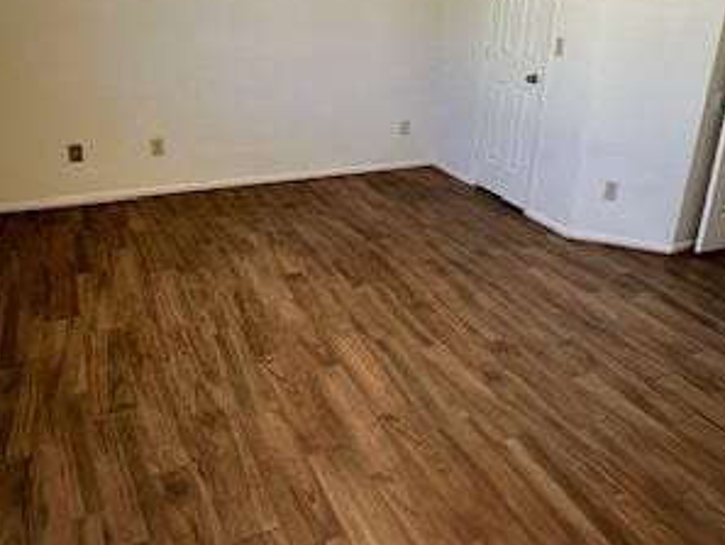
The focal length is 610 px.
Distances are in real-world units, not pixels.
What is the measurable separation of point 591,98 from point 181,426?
2839 mm

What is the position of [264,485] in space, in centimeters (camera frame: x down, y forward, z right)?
(64, 201, -29)

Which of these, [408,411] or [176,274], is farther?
[176,274]

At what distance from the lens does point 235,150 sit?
439 cm

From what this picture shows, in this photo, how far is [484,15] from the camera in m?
4.20

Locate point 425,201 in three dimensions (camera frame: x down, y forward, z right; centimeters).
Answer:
(-54, 436, 47)

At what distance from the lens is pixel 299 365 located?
2.57 m

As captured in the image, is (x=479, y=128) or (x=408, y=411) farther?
(x=479, y=128)

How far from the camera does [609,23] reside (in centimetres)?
331

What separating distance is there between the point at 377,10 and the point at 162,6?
5.03ft

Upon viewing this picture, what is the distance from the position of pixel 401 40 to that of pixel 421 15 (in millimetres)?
248

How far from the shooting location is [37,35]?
3561 mm

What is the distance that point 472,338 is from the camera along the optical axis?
2773 millimetres

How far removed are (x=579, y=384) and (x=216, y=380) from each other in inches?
56.6

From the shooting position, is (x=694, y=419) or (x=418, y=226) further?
(x=418, y=226)

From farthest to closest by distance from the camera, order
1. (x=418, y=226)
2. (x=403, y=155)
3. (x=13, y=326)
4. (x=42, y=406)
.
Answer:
(x=403, y=155), (x=418, y=226), (x=13, y=326), (x=42, y=406)

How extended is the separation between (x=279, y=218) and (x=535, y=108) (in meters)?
1.83

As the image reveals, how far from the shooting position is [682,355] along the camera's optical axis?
8.78ft

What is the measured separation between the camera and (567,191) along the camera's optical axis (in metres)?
3.80

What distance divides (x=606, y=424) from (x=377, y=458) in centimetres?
86

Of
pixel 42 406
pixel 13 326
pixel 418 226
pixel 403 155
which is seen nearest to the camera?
pixel 42 406

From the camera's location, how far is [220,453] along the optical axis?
2.13 metres

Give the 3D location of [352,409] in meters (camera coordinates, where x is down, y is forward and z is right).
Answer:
(0.48, 2.34, -0.03)
